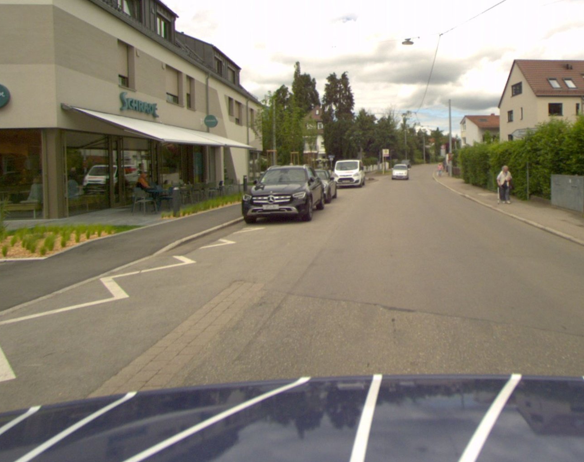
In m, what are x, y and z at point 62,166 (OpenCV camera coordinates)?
(-6.54, -2.01, 13.70)

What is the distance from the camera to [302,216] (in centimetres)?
1150

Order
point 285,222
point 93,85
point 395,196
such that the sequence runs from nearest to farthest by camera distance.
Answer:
point 285,222, point 93,85, point 395,196

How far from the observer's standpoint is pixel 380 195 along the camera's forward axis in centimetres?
2141

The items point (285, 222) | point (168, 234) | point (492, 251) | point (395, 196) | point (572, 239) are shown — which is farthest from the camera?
point (395, 196)

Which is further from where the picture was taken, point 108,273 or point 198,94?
point 198,94

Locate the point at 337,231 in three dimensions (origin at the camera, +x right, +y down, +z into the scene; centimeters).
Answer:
(125, 1, 1052)

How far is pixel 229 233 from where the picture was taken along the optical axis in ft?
38.1

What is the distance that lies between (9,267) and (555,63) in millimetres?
49179

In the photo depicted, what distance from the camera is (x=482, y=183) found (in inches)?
913

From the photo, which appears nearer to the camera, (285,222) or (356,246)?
(356,246)

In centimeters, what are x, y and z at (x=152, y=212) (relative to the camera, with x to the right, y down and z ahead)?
(-469, -75, 1591)

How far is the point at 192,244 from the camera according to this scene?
9789 mm

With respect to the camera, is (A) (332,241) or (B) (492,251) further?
(A) (332,241)

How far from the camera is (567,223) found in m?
10.5

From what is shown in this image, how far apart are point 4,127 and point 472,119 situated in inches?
2742

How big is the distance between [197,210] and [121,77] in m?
6.11

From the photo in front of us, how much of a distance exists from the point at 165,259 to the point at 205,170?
55.8 ft

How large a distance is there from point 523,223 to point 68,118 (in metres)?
13.9

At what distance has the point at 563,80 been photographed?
1449 inches

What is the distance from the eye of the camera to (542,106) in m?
35.9

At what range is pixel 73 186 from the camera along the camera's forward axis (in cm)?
1486

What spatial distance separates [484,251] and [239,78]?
3085 cm
